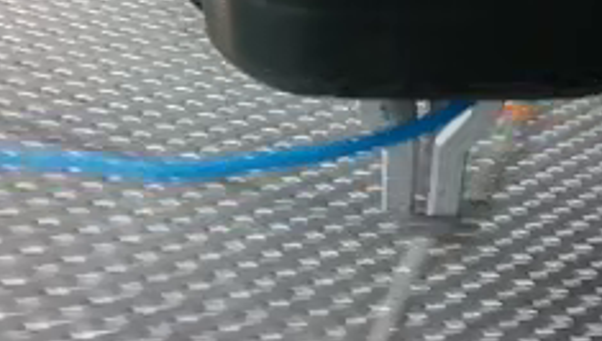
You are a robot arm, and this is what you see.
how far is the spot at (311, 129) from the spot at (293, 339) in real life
As the crow flies, the spot at (293, 339) to the spot at (311, 129) is 0.159 metres.

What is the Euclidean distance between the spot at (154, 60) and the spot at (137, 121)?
The distance separating the spot at (154, 60) and the spot at (137, 121) is roughly 0.065 metres.

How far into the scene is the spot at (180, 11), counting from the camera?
The camera depth at the spot at (180, 11) is 0.557 metres.

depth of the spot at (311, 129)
From the lens, the spot at (311, 129) is about 0.489 metres away.

